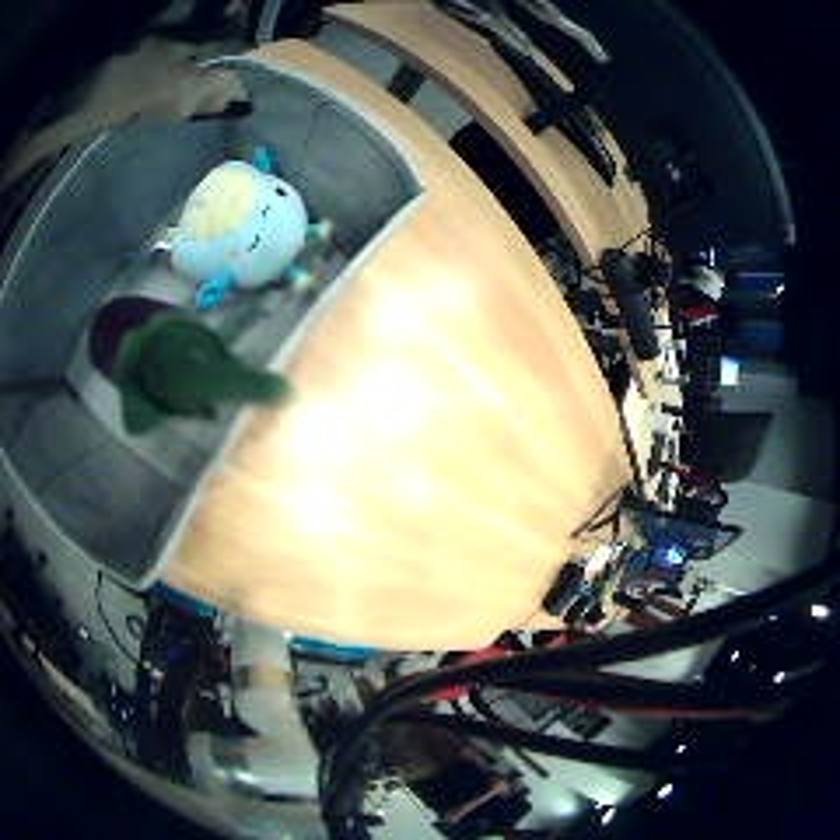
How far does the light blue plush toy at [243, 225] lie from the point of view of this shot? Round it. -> I'd say 6 inches.
